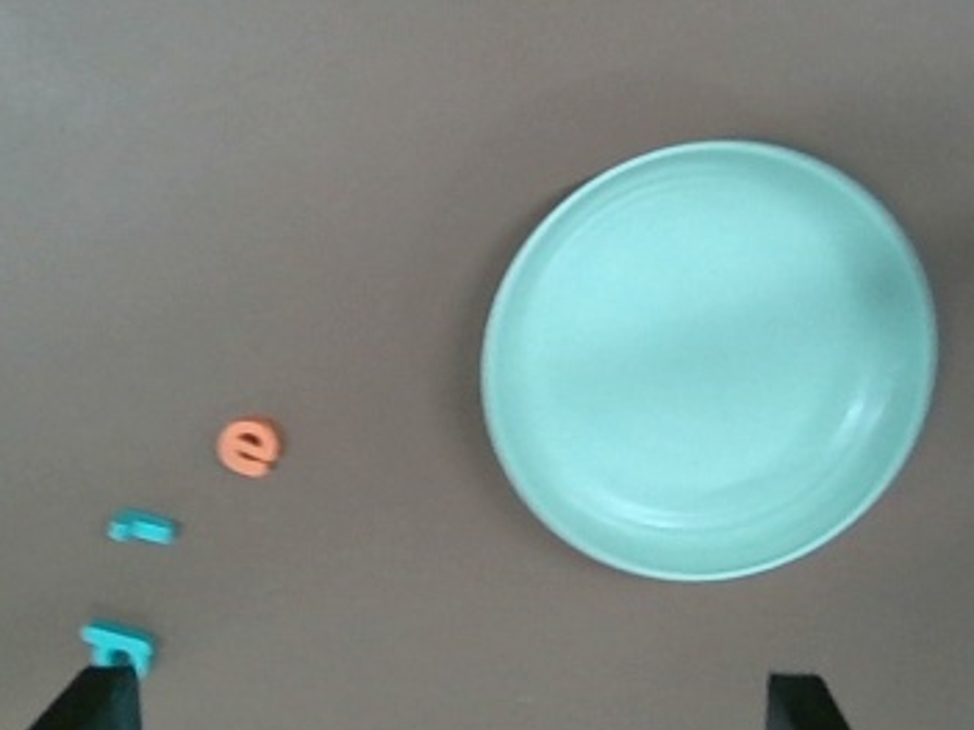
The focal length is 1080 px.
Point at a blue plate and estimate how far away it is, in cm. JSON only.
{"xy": [708, 337], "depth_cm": 48.6}
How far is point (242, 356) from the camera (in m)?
0.48
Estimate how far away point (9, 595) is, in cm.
50.1
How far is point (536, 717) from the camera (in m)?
0.53
